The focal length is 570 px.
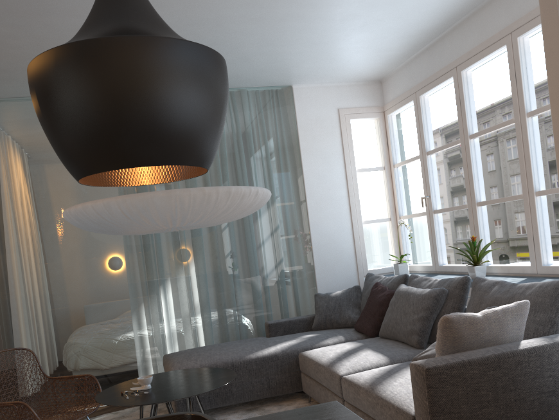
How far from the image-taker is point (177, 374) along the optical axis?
146 inches

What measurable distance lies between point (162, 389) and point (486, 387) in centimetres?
187

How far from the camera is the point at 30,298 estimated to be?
16.3 feet

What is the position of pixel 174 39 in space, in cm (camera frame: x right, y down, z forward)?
(-20, -32, 111)

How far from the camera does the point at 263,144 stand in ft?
18.4

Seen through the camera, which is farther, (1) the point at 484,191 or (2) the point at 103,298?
(1) the point at 484,191

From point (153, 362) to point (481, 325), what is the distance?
346 cm

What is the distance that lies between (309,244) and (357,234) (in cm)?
52

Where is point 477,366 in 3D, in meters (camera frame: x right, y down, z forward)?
(0.85, 0.67, 2.37)

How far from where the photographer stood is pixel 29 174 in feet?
16.6

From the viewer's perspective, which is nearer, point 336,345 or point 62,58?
point 62,58

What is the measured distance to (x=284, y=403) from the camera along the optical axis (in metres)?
4.31

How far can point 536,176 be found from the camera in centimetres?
1874

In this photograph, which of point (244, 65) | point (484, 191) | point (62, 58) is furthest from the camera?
point (484, 191)

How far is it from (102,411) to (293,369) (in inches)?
70.6

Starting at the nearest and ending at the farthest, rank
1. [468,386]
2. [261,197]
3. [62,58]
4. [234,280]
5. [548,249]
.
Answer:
[62,58], [468,386], [261,197], [234,280], [548,249]

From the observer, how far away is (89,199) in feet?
16.9

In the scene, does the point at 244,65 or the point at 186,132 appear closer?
the point at 186,132

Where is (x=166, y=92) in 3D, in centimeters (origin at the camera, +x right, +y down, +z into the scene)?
(-21, -22, 109)

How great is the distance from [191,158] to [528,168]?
326 cm

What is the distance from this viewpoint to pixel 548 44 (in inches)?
90.0

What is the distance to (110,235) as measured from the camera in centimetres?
518

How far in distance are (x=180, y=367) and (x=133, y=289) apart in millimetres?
1221
